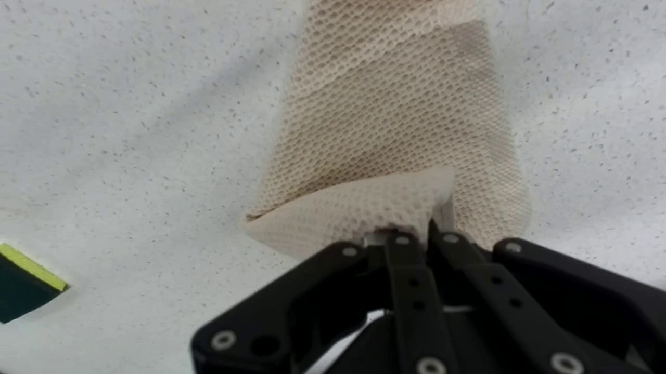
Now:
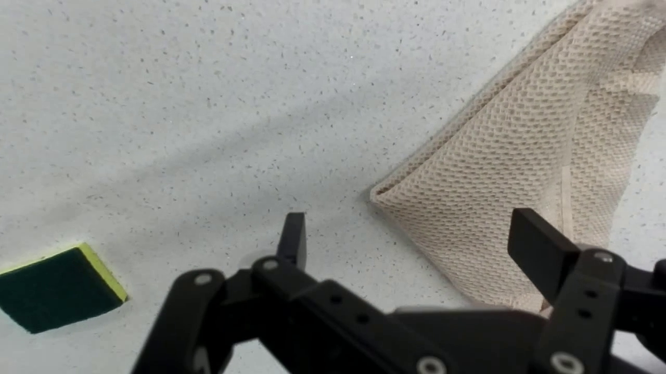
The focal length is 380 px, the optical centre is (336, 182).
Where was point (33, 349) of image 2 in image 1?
[20, 333]
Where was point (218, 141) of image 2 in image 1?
[62, 131]
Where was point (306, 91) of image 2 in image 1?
[117, 60]
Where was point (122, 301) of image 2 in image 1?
[59, 290]
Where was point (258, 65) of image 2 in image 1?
[54, 41]
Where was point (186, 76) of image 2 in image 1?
out of view
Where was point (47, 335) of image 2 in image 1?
[23, 320]
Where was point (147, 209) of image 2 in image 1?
[38, 207]
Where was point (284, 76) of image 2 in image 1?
[86, 48]
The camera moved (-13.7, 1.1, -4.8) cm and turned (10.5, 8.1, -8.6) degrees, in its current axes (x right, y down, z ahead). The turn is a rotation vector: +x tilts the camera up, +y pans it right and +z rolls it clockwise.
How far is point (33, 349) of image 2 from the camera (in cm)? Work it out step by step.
Match in image 1: (20, 333)
Lens distortion: small
Corrected for the turn = (20, 333) rotated by (-10.5, -8.1, 8.6) degrees = (-154, 385)
Disparity in x = -154 - 33 = -187 px
Pixels from centre = -154 - 336 = -490 px
Depth = (focal length · move right - pixels from centre · move ahead) / disparity = (380 · (-13.7) - (-490) · (-4.8)) / (-187) = (-5206 - 2352) / (-187) = -7558 / (-187) = 40.4 cm
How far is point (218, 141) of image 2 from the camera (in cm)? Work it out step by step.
Match in image 1: (62, 131)
Lens distortion: small
Corrected for the turn = (62, 131) rotated by (-10.5, -8.1, 8.6) degrees = (-16, 150)
Disparity in x = -16 - 218 = -234 px
Pixels from centre = -16 - 336 = -352 px
Depth = (focal length · move right - pixels from centre · move ahead) / disparity = (380 · (-13.7) - (-352) · (-4.8)) / (-234) = (-5206 - 1689.6) / (-234) = -6895.6 / (-234) = 29.5 cm
